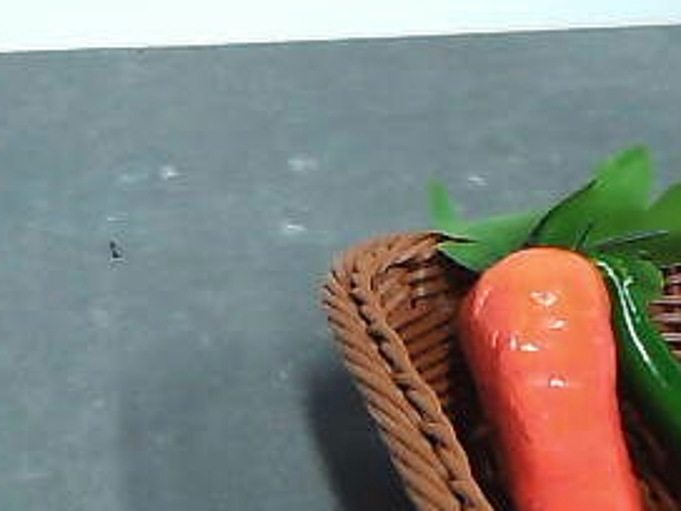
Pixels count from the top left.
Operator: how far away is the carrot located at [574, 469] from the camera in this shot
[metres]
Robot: Looks like 0.277 m.
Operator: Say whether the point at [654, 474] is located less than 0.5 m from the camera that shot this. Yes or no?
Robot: yes
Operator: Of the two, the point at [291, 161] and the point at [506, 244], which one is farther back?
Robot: The point at [291, 161] sits farther back.
